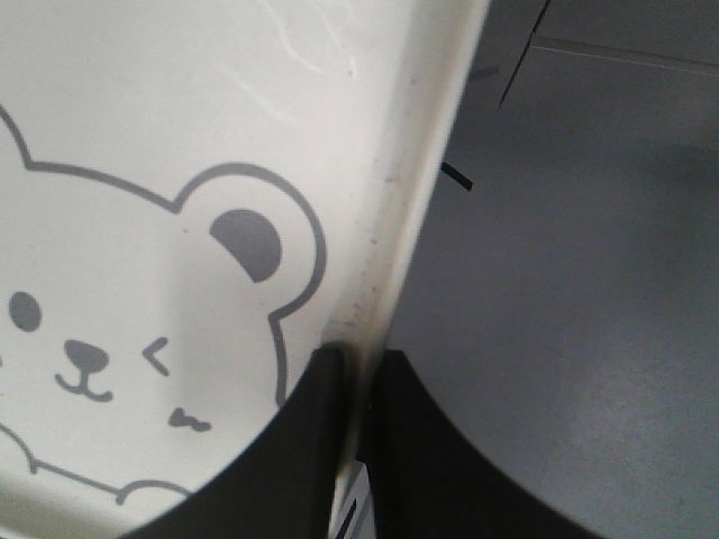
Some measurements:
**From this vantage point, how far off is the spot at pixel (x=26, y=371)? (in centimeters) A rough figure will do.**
13 cm

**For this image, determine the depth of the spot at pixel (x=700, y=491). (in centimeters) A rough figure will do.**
77 cm

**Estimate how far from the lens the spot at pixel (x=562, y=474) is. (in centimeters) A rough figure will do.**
98 cm

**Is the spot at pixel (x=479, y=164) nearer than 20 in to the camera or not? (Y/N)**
N

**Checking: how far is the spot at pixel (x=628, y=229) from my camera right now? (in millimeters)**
1010 mm

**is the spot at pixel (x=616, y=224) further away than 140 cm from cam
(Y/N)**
N

